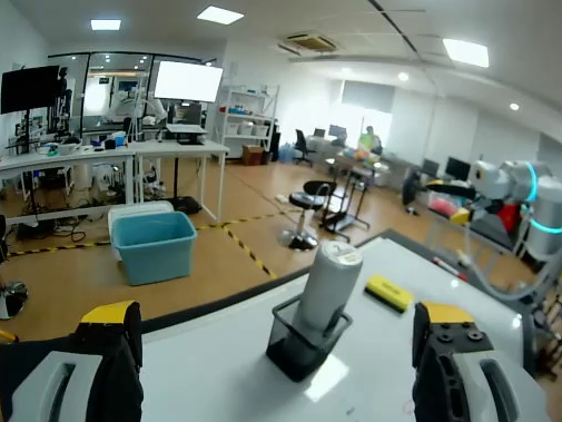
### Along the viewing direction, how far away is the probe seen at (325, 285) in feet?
~0.7 ft

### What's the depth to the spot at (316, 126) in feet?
~18.2 ft

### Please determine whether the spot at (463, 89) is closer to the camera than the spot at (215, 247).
No

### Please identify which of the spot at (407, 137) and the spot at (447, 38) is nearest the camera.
The spot at (447, 38)

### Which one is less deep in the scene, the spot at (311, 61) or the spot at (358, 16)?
The spot at (358, 16)

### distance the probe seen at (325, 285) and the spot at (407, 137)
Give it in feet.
~15.8 ft

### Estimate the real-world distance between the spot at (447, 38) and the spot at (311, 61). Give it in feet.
~10.3 ft

